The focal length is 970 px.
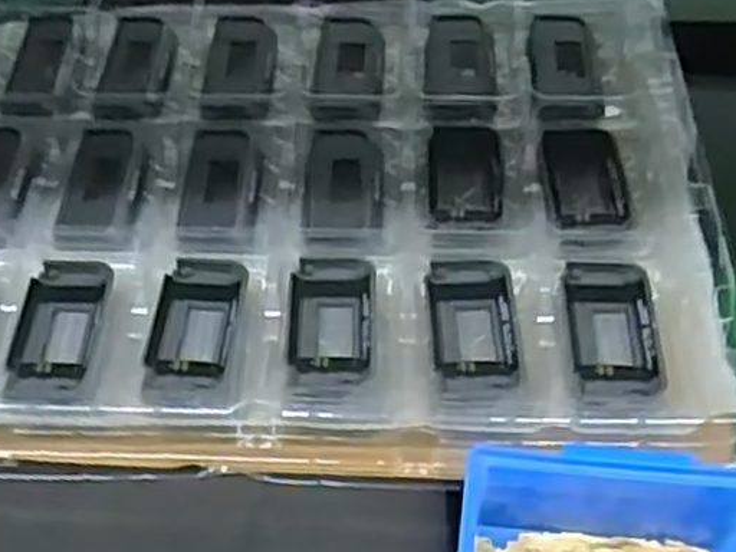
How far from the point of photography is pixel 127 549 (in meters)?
0.379

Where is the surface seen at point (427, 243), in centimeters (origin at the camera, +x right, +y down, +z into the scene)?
(2.7, -1.4, 45.1)

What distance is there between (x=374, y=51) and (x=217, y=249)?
165mm

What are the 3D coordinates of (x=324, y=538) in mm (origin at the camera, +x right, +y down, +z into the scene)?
(-18, 106, 382)

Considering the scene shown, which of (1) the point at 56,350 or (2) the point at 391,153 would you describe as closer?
(1) the point at 56,350

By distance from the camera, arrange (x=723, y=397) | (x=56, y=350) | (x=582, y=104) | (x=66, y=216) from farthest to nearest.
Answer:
(x=582, y=104) > (x=66, y=216) > (x=56, y=350) > (x=723, y=397)

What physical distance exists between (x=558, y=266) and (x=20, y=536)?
256 millimetres

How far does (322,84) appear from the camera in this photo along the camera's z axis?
21.06 inches

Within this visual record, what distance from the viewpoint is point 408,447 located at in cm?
38.9

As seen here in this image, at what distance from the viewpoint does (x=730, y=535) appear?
39.5 cm

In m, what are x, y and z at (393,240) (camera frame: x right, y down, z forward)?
(0.011, -0.016, 0.454)

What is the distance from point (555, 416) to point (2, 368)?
231 millimetres

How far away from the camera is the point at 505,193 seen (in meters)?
0.472

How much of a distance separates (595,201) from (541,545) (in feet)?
0.561

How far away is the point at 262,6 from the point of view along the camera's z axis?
1.855ft

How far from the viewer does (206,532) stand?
0.381 meters

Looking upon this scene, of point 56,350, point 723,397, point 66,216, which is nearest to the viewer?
point 723,397

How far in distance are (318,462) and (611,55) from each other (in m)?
0.286

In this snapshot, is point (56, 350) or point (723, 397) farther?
point (56, 350)

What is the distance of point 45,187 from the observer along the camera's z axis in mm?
474

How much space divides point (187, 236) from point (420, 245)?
109 mm

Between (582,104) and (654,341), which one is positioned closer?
(654,341)

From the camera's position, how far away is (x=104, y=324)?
1.376 feet
